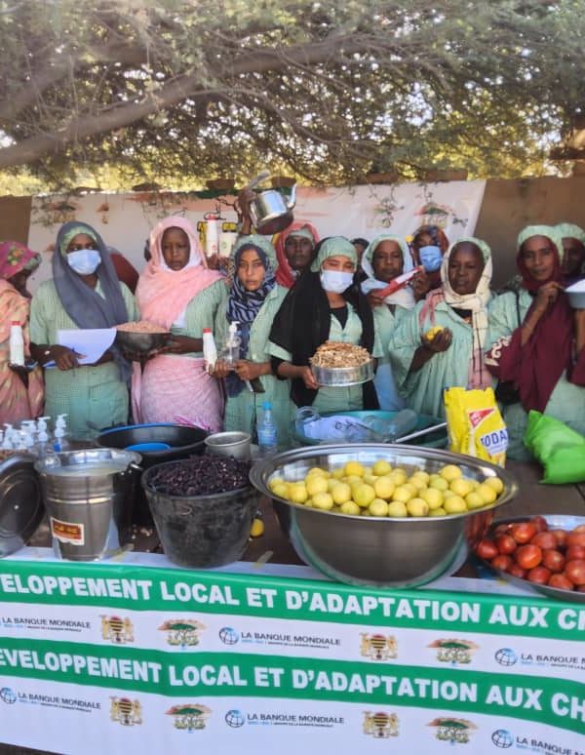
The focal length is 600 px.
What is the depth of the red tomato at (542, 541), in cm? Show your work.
Edge pixels: (531, 541), (557, 541)
True size ≈ 7.1 cm
Size in pixels = 557 - 531 = 26 px
Distance from the camera = focal length * true size / size in pixels = 600 * 7.1 / 26 = 163.8 cm
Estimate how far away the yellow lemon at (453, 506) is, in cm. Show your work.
Edge pixels: (443, 505), (467, 505)
True size ≈ 6.0 cm
Size in pixels = 467 - 443 = 24 px
Distance from the camera = focal length * true size / size in pixels = 600 * 6.0 / 24 = 150.0 cm
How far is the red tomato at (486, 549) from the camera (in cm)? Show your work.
Edge pixels: (475, 549), (498, 549)
True size ≈ 6.3 cm
Size in pixels = 498 - 475 = 23 px
Distance from the camera = focal length * true size / size in pixels = 600 * 6.3 / 23 = 164.3 cm
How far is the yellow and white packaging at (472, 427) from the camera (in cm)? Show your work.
Edge pixels: (489, 387), (490, 462)
True size ≈ 25.2 cm
Size in pixels = sqrt((490 - 489)^2 + (462 - 387)^2) = 75 px
Distance from the camera = focal length * true size / size in pixels = 600 * 25.2 / 75 = 201.6 cm
